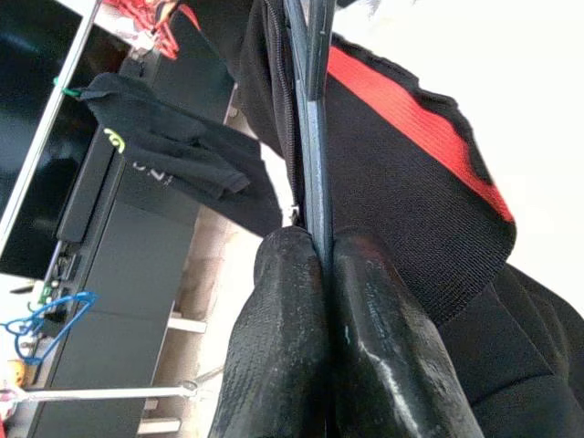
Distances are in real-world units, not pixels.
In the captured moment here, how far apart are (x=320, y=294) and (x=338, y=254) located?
0.013 meters

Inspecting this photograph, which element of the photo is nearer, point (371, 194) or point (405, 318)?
point (405, 318)

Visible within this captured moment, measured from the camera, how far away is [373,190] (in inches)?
4.96

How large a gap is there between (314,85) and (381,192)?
48 millimetres

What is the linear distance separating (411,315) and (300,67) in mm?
66

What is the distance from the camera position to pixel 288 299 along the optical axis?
0.204 ft

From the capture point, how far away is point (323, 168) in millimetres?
90

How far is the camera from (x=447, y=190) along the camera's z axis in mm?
111

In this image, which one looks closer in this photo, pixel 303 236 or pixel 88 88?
pixel 303 236

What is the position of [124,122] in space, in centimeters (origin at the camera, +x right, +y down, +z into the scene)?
(-40.6, -22.7, 87.3)

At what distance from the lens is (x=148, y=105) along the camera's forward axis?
91.8 centimetres

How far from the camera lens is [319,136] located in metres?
0.092

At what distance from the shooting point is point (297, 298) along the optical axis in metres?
0.063

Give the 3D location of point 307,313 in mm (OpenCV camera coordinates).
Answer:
(2, 16, 60)

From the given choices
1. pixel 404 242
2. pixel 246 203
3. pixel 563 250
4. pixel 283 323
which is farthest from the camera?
pixel 246 203

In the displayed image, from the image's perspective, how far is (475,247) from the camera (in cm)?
10.0

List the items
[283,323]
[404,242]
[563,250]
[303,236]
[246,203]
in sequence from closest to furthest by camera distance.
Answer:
[283,323], [303,236], [404,242], [563,250], [246,203]

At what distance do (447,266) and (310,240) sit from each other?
0.143 ft

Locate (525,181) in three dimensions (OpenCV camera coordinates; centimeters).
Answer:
(54.7, -8.7, 86.6)

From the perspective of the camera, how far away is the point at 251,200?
3.211 feet

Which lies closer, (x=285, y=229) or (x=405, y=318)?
(x=405, y=318)

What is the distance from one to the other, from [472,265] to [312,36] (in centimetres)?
7.1
